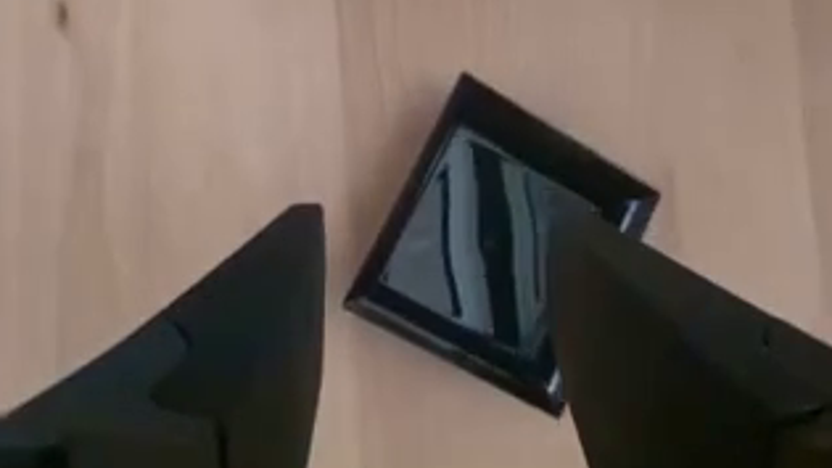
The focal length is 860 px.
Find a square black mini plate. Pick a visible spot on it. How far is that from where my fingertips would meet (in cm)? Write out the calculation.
Where the fingertips would meet: pixel (450, 265), depth ≈ 10.9 cm
Square black mini plate: pixel (452, 289), depth ≈ 20.9 cm
Forward = object depth − fingertip depth = 20.9 − 10.9 = 10.0 cm
Right of the fingertips ≈ 1.0 cm
Down from the fingertips ≈ 2.3 cm
Total distance = √(forward² + right² + down²) = √(10.0² + 1.0² + 2.3²) = 10.3 cm
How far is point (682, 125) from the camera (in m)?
0.24
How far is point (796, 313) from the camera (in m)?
0.25
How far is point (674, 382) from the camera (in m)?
0.07
